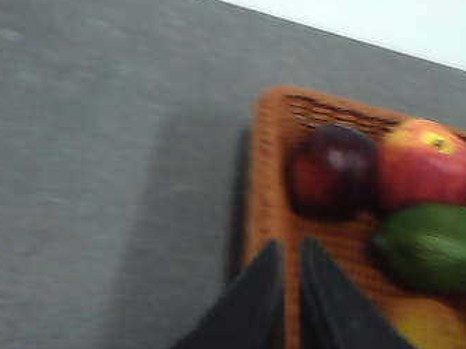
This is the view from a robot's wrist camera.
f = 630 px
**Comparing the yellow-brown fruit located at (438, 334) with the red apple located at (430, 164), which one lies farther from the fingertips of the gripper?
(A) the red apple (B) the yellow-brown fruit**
A

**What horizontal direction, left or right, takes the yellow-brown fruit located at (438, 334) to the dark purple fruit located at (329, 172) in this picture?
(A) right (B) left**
B

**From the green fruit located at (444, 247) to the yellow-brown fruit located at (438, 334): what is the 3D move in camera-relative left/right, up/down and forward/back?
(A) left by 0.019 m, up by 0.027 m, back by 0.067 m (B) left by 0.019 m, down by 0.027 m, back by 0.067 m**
B

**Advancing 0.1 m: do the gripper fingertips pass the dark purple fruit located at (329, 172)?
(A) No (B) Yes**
A

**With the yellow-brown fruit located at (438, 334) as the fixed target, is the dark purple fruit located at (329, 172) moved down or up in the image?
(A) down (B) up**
A

